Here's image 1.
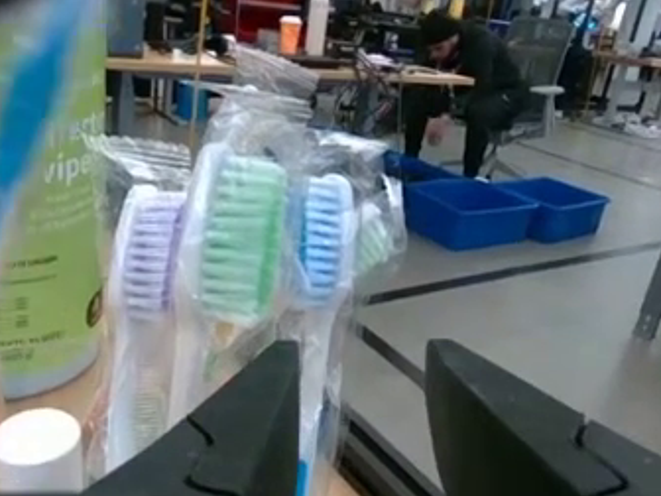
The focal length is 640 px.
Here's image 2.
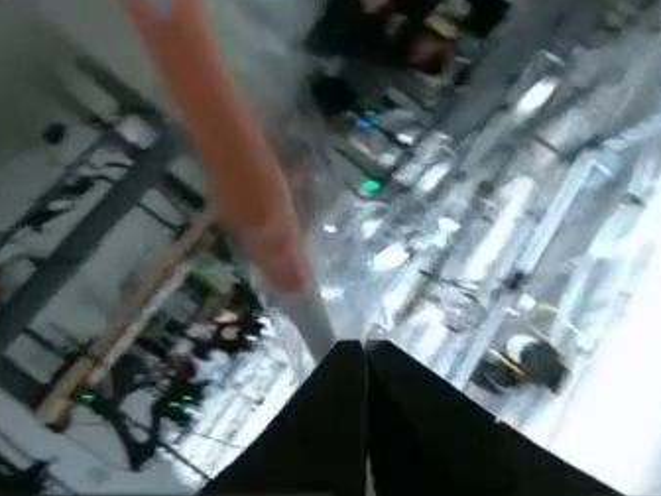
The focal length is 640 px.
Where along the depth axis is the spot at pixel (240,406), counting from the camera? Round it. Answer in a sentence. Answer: As far as I can tell, the spot at pixel (240,406) is 2.9 metres from the camera.
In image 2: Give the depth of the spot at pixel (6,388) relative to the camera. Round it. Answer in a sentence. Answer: The camera sees the spot at pixel (6,388) at a depth of 2.3 metres.
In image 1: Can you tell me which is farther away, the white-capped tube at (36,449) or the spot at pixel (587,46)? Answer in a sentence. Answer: Of the white-capped tube at (36,449) and the spot at pixel (587,46), the one with the larger depth is the spot at pixel (587,46).
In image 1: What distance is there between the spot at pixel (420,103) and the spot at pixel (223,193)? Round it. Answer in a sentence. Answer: The actual distance between the spot at pixel (420,103) and the spot at pixel (223,193) is close to 3.2 metres.
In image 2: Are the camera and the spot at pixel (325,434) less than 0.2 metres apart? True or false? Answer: true
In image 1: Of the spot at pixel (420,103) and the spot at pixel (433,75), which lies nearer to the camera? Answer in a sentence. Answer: Comparing the spot at pixel (420,103) and the spot at pixel (433,75), the smaller distance from the camera belongs to the spot at pixel (433,75).
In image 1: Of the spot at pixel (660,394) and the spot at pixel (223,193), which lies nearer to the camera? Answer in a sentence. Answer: Looking at the spot at pixel (660,394) and the spot at pixel (223,193), what sits nearer the lens is the spot at pixel (223,193).
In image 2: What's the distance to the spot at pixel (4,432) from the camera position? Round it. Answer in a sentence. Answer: The spot at pixel (4,432) sits 2.6 metres from the camera.
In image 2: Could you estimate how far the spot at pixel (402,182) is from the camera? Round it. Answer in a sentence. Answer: The distance between the lens and the spot at pixel (402,182) is 5.4 metres.
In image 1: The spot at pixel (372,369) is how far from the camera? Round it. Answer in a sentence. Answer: The spot at pixel (372,369) is at a depth of 2.0 metres.
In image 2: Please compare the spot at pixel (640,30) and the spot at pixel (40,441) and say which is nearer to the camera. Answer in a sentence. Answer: Looking at the spot at pixel (640,30) and the spot at pixel (40,441), what sits nearer the lens is the spot at pixel (40,441).
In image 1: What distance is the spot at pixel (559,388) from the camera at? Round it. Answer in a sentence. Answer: The depth of the spot at pixel (559,388) is 2.0 metres.
